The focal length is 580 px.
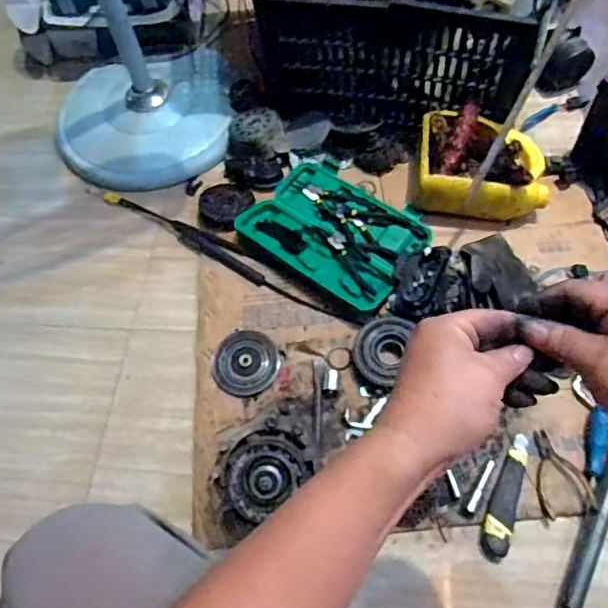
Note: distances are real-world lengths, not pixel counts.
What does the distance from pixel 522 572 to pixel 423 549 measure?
0.129m

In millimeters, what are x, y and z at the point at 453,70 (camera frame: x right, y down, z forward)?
(260, -406, 976)

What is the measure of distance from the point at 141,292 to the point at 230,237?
0.181 meters

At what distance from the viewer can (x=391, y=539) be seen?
804mm

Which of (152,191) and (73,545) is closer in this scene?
(73,545)

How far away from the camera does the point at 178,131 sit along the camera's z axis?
1.138 m

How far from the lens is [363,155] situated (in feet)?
3.523

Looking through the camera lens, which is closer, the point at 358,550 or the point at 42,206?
the point at 358,550

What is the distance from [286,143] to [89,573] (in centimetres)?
90.0

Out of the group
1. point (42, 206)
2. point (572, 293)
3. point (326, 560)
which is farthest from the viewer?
point (42, 206)

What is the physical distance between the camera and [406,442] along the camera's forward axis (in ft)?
1.079

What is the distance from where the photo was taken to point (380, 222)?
101.2 cm

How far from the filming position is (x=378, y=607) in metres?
0.771

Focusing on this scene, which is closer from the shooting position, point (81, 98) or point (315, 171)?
point (315, 171)

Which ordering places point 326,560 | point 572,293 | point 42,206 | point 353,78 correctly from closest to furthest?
point 326,560, point 572,293, point 353,78, point 42,206

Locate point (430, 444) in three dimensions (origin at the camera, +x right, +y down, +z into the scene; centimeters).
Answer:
(7.1, 7.8, 32.8)

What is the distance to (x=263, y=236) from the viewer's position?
38.76 inches

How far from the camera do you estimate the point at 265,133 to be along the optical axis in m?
1.075

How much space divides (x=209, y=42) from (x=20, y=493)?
38.87 inches

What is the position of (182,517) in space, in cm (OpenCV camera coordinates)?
(-16.9, 29.6, 83.7)

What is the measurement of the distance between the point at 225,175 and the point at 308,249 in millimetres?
270

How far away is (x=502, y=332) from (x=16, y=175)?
1.101 metres

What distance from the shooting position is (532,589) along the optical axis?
2.523 feet
